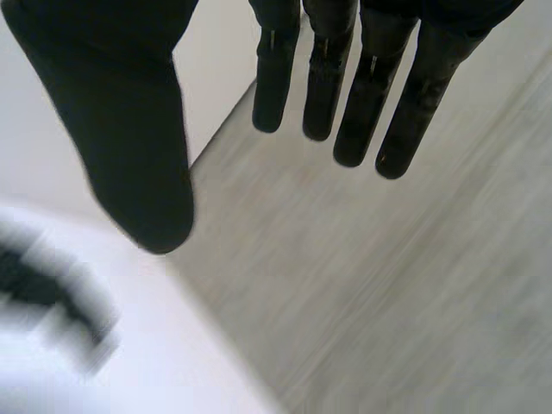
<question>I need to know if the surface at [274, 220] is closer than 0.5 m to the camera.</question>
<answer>no</answer>
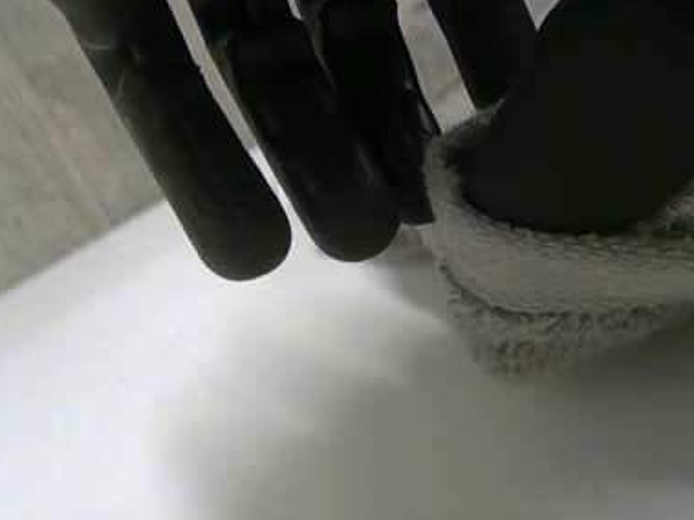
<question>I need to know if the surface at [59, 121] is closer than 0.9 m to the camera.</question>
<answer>yes</answer>
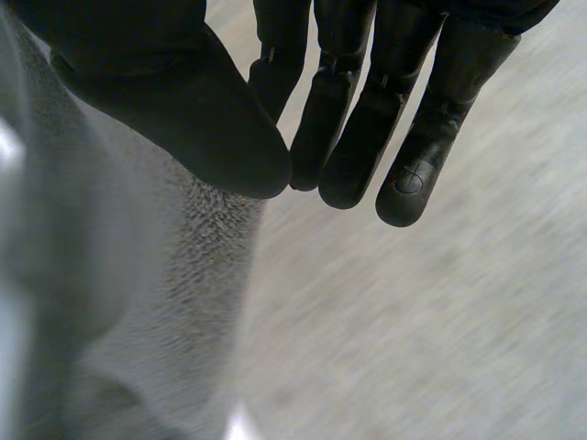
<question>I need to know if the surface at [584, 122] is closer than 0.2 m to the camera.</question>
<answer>no</answer>
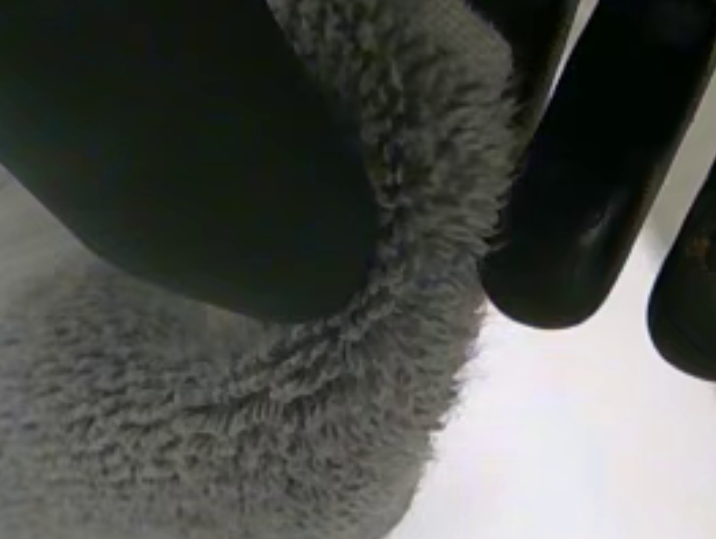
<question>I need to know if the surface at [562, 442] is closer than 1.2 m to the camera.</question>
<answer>yes</answer>
